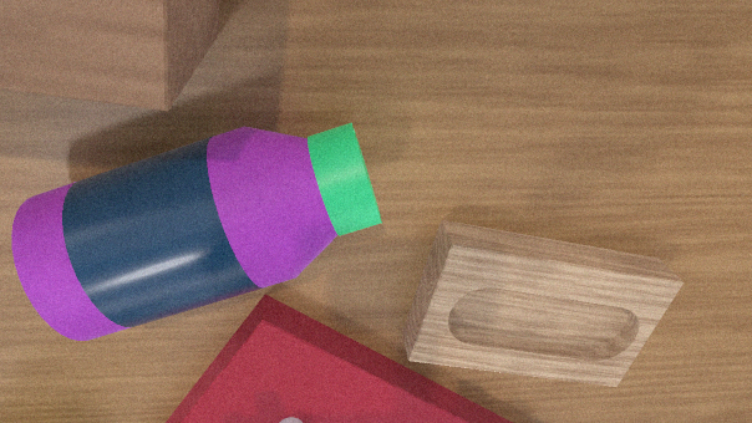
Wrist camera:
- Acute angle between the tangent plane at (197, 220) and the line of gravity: 62 degrees
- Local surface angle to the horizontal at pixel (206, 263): 1 degree
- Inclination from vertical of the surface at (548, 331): 90 degrees
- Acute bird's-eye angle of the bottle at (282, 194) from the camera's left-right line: 16 degrees
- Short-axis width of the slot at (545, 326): 26 mm
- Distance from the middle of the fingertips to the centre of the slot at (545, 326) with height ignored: 76 mm
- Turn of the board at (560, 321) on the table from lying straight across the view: 14 degrees
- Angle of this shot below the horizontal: 62 degrees
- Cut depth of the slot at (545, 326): 8 mm
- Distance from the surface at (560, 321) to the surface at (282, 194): 129 mm
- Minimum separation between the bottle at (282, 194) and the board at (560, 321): 29 mm
